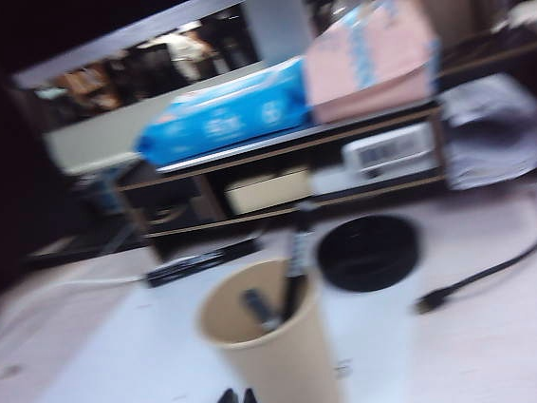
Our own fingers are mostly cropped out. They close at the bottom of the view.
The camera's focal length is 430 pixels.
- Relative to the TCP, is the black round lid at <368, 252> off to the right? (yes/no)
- Yes
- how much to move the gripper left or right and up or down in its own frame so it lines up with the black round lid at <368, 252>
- 84 mm right and 151 mm down
